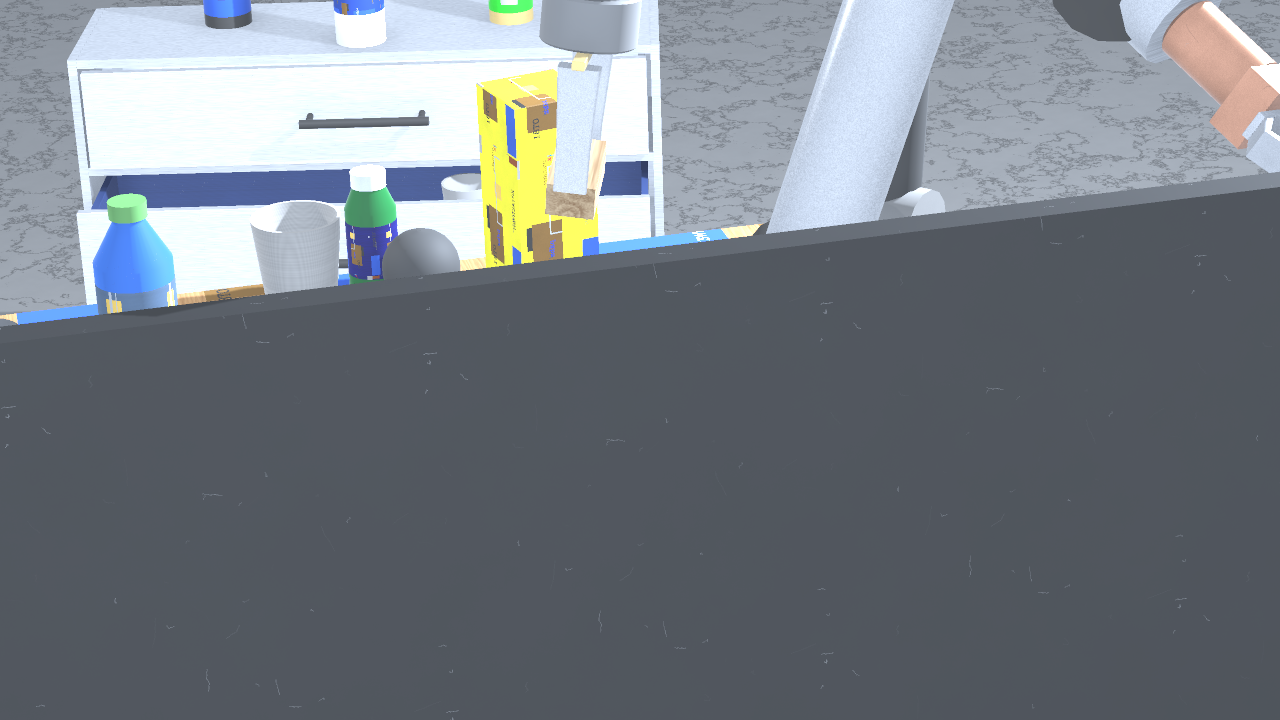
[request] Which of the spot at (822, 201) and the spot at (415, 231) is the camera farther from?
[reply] the spot at (415, 231)
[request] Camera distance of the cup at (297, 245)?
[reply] around 2.30 m
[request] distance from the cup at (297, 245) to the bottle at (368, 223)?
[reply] around 0.12 m
